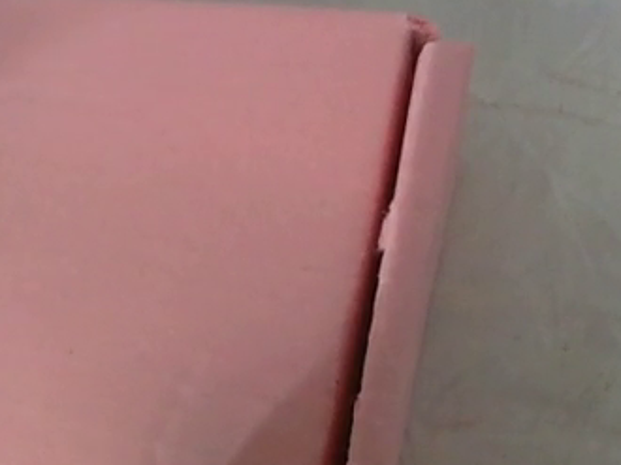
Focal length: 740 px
Behind the spot at <388, 206>, at a greater camera distance, sits the spot at <595, 149>, by 36 mm.
Comparing the spot at <514, 287> and the spot at <147, 426>, the more distant object is the spot at <514, 287>.
From where the picture was taken, the spot at <373, 27> is about 99 mm away.
From the look of it, the spot at <505, 125> is 135 mm from the camera.
The range from the camera to the spot at <563, 110> is 133 mm.
